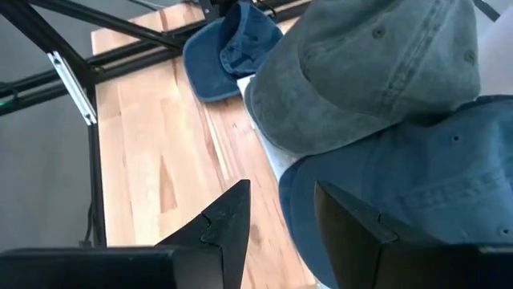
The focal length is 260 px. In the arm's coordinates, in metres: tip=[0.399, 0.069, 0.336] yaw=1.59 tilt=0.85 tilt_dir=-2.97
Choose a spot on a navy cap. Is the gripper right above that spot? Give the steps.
Navy cap: pixel (401, 189)
Where the gripper would land: (300, 240)
Gap right in the image ≈ 0.083 m
Gap up in the image ≈ 0.029 m
Image right, in the arm's axes = (cos(yaw), sin(yaw)) = (cos(1.59), sin(1.59)) = (-0.019, 1.000)
Image up, in the arm's axes = (-sin(yaw), cos(yaw)) = (-1.000, -0.019)
Move = gap right × image right + gap up × image up = 0.083 × (-0.019, 1.000) + 0.029 × (-1.000, -0.019) = (-0.031, 0.082) m
Goal = tip + move = (0.399, 0.069) + (-0.031, 0.082) = (0.368, 0.151) m
Length of the move = √((-0.031)² + 0.082²) = 0.088 m
Lined up (within 0.02 m)? 0.088 ≥ 0.02, so no
